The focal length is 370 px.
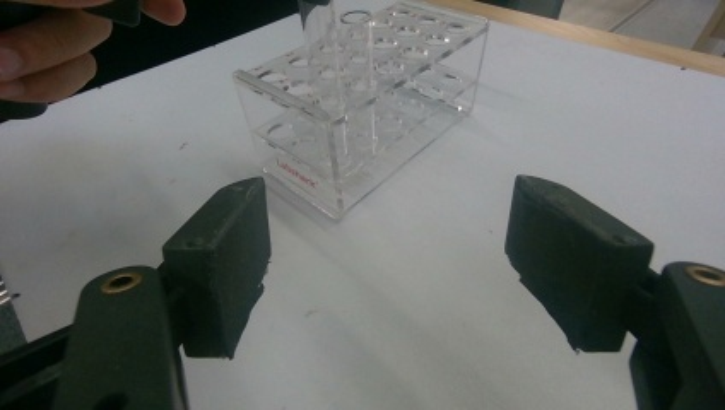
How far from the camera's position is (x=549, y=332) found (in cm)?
17.3

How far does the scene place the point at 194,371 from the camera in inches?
6.63

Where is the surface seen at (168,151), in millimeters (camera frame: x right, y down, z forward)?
(-149, -41, 286)

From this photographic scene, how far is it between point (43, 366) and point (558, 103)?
34.4 centimetres

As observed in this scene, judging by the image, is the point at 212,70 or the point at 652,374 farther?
the point at 212,70

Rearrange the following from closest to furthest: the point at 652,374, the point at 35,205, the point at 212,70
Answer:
the point at 652,374 → the point at 35,205 → the point at 212,70

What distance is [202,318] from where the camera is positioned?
0.234ft

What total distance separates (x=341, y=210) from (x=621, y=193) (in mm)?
176

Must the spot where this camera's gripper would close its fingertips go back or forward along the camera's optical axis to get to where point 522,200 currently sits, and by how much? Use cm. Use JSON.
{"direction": "back", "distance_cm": 2.2}

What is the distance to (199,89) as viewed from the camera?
13.76 inches

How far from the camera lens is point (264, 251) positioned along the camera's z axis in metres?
0.096

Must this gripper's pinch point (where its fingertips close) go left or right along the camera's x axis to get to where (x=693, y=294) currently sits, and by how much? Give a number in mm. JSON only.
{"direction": "right", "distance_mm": 44}

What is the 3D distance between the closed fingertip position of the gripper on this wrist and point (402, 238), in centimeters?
10.6

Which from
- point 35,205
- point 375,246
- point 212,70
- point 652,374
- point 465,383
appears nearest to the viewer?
point 652,374

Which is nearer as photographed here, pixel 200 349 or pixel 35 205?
pixel 200 349

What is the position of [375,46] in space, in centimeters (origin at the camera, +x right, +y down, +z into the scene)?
(0.8, -10.2, 24.0)

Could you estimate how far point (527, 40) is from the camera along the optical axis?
392 millimetres

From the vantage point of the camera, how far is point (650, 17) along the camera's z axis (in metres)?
2.102

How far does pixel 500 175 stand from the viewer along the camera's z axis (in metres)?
0.249

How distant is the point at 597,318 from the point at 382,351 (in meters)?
0.115

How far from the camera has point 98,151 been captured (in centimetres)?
29.0

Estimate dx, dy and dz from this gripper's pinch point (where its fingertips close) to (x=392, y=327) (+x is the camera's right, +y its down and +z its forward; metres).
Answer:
(0.006, 0.052, 0.066)

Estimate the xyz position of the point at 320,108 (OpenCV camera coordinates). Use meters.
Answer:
(-0.021, -0.049, 0.189)

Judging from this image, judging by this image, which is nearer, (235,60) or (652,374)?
(652,374)

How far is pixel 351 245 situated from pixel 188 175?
135 millimetres

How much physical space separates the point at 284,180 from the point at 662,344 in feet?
0.708

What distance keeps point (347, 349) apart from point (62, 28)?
182 millimetres
